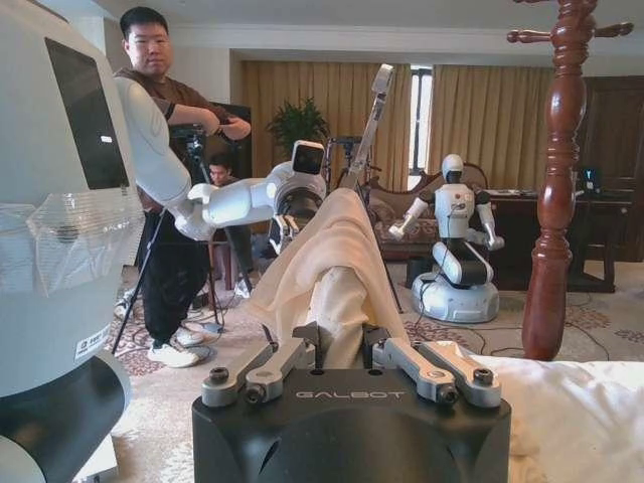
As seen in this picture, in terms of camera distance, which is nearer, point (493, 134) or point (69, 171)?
point (69, 171)

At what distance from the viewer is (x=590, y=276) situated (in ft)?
11.741

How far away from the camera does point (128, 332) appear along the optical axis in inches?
95.07

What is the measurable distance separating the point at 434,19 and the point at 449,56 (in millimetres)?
607

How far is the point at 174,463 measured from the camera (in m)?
1.377

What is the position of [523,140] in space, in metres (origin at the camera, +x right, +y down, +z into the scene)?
(2.605, -1.321, 4.949)

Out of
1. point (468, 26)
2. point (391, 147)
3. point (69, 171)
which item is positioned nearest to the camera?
point (69, 171)

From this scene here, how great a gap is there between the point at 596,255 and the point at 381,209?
2.275 metres

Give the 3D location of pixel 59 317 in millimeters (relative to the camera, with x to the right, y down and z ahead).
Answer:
(-258, 73, 390)

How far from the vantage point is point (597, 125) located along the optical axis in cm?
433.3

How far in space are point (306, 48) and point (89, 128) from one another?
4429 millimetres

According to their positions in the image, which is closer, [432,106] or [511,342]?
[511,342]

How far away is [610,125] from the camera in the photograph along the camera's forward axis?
14.169 ft

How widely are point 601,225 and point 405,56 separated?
272.8cm

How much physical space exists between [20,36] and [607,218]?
4052mm

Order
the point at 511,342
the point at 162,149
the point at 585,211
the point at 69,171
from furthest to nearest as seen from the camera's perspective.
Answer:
1. the point at 585,211
2. the point at 511,342
3. the point at 162,149
4. the point at 69,171

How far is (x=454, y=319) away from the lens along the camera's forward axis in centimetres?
264.3

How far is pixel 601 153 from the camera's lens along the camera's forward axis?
4.383 m

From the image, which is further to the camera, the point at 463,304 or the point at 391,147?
the point at 391,147

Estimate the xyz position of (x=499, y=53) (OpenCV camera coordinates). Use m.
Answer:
(2.009, -2.111, 4.314)

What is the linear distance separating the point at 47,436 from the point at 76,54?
39.6 centimetres

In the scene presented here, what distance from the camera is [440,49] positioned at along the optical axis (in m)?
4.297

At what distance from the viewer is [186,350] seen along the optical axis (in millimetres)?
2110
